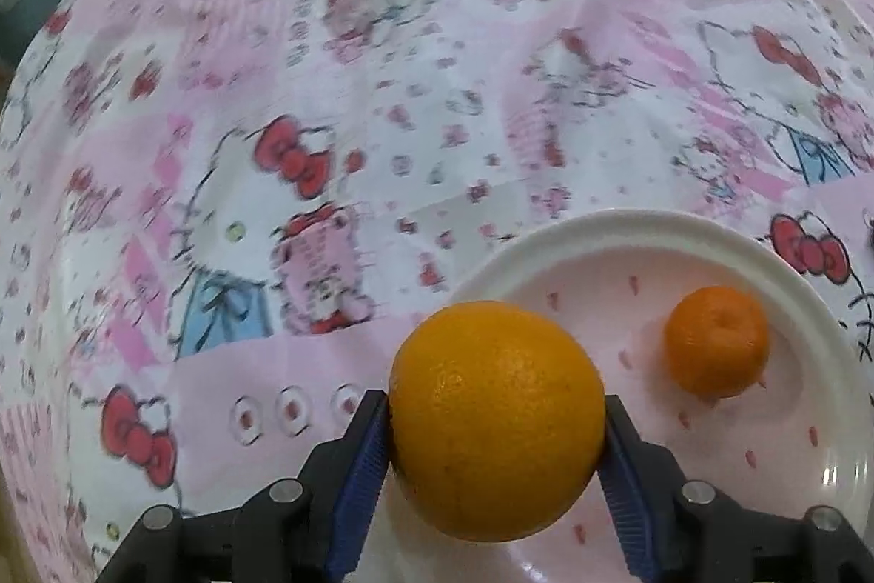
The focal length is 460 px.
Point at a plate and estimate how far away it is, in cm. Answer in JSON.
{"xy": [850, 406], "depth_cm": 14.4}
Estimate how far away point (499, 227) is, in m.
0.20
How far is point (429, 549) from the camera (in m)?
0.14
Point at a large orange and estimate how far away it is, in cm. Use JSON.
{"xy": [496, 421], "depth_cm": 8.9}
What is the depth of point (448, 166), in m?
0.20
